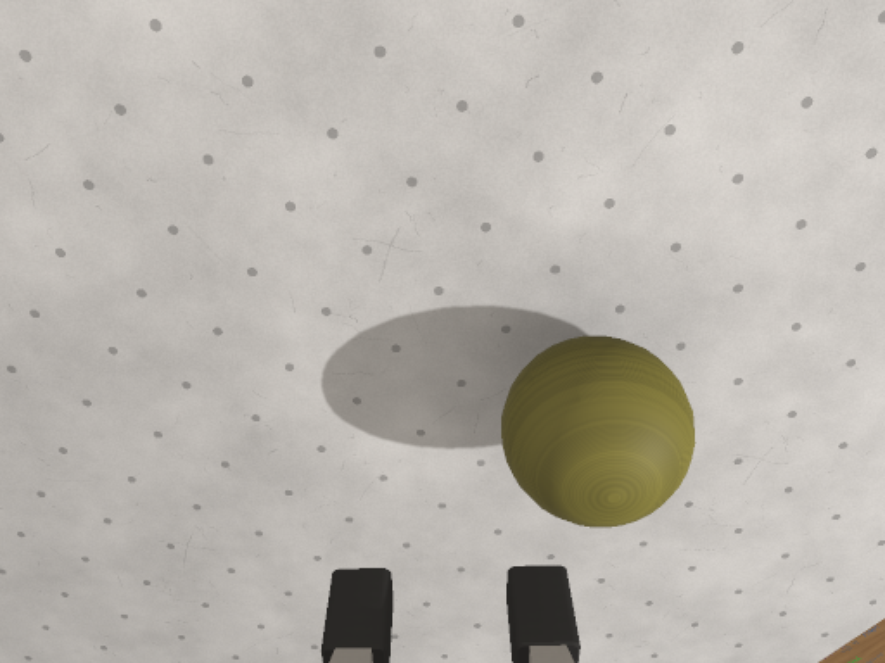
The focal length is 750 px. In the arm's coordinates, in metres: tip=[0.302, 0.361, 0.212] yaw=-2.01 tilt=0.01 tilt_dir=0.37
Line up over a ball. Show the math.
Ball: pixel (598, 430)
Where the gripper would land: (447, 252)
Offset right in the image ~ 0.046 m
Offset up in the image ~ -0.032 m
Image right, in the arm's axes = (cos(yaw), sin(yaw)) = (cos(-2.01), sin(-2.01)) = (-0.425, -0.905)
Image up, in the arm's axes = (-sin(yaw), cos(yaw)) = (0.905, -0.425)
Move = offset right * image right + offset up * image up = 0.046 * (-0.425, -0.905) + (-0.032) * (0.905, -0.425) = (-0.049, -0.028) m
Target = tip + move = (0.302, 0.361) + (-0.049, -0.028) = (0.253, 0.333) m
Length of the move = sqrt((-0.049)**2 + (-0.028)**2) = 0.056 m
Lined up before the move (within 0.02 m)? 0.056 >= 0.02, so no
